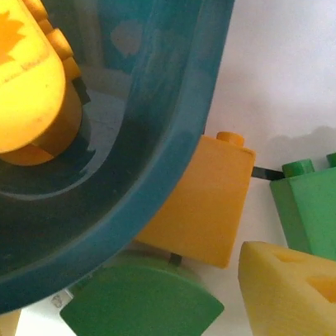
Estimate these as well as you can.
The green brick near (334, 207) lies ahead of the gripper tips, along the gripper axis, by 0.5 inches.
Distance from the claw tips to the orange brick near (207, 204) is estimated at 1.2 inches.
In the wrist camera image, the vertical offset of the green brick near (334, 207) from the gripper's pointing line is 0.3 inches up.
